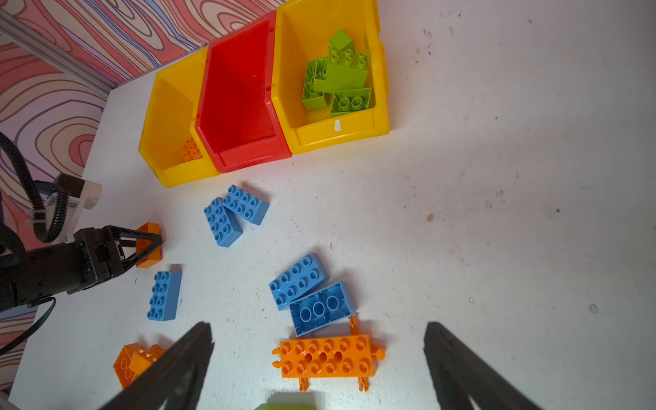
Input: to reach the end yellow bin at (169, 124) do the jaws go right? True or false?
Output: false
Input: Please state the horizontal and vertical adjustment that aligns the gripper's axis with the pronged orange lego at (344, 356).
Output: It's 2.4 centimetres to the right and 13.0 centimetres down in the gripper's frame.
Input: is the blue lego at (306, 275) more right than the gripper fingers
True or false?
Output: false
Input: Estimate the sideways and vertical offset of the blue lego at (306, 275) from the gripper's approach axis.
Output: The alignment correction needed for the blue lego at (306, 275) in the end effector's frame is 1.5 centimetres to the left and 9.1 centimetres down.
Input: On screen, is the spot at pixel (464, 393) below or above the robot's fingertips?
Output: In the picture, the spot at pixel (464, 393) is below the robot's fingertips.
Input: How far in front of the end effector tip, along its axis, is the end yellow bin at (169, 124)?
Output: About 34.8 centimetres, forward only.
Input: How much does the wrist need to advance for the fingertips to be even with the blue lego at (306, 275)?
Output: Approx. 13.3 centimetres.
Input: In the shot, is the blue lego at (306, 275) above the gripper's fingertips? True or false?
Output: True.
